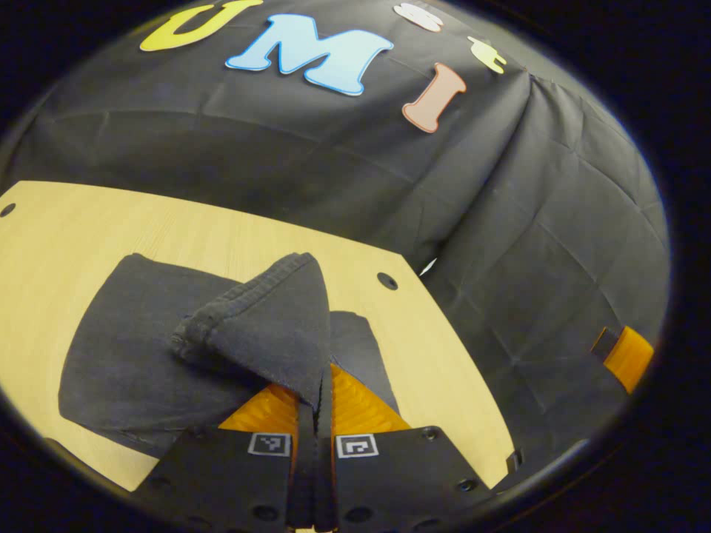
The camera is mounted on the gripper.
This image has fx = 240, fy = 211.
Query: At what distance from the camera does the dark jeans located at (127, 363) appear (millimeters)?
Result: 115
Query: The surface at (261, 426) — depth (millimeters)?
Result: 71
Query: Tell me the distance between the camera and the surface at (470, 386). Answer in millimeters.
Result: 424
